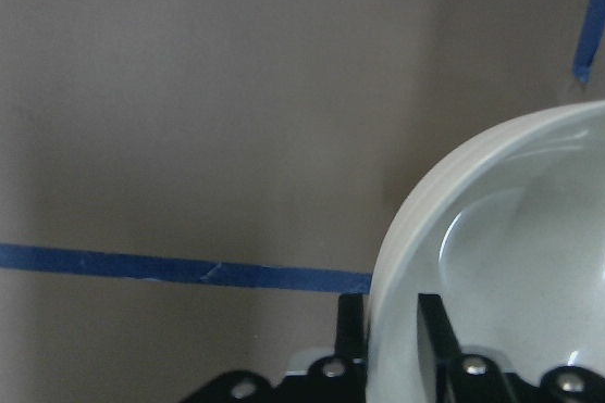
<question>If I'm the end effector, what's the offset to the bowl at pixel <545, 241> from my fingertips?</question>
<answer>64 millimeters right, 14 millimeters up and 42 millimeters forward in the gripper frame.</answer>
